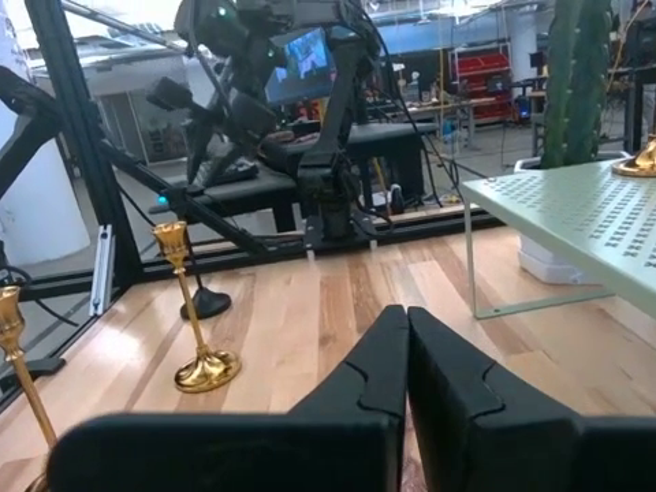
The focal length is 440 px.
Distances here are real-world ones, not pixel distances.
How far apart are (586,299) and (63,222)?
4.023m

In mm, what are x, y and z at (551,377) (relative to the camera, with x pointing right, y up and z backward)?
(189, -112, -362)

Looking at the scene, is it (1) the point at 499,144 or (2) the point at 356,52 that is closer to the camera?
(2) the point at 356,52

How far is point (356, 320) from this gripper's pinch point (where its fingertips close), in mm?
418

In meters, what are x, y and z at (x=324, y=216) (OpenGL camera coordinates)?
(-0.004, 0.050, -0.763)

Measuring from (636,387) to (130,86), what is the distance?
4397 millimetres

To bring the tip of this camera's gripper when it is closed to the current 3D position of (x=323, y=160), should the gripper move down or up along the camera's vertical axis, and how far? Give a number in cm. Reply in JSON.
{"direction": "up", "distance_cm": 15.5}

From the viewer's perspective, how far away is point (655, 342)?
37.9 centimetres

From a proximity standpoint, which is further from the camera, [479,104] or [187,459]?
[479,104]

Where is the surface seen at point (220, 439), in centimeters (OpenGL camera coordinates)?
(-0.8, -1.5, -3.6)

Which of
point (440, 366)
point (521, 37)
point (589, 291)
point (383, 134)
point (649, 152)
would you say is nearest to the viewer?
point (440, 366)

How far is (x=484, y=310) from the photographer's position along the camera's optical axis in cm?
48.6

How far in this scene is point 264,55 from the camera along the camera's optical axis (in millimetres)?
593

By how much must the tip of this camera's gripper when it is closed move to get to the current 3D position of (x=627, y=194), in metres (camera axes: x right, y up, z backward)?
(0.206, 0.058, -0.210)

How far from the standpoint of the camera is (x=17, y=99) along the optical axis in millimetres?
700

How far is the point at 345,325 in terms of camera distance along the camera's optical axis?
513mm

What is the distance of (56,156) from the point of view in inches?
142.79

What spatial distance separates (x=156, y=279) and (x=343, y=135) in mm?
395

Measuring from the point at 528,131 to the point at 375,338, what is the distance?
486.8 cm

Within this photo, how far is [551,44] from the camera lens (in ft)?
1.638

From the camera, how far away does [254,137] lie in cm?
61.8

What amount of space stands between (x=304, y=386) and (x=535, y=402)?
377 mm

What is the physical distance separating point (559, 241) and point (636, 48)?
4567mm

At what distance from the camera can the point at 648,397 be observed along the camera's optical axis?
0.321m

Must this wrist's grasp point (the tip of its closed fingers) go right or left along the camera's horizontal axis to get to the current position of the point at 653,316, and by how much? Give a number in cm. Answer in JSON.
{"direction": "right", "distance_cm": 11.7}

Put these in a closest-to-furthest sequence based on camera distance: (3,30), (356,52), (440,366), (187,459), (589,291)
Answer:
(187,459)
(440,366)
(589,291)
(356,52)
(3,30)
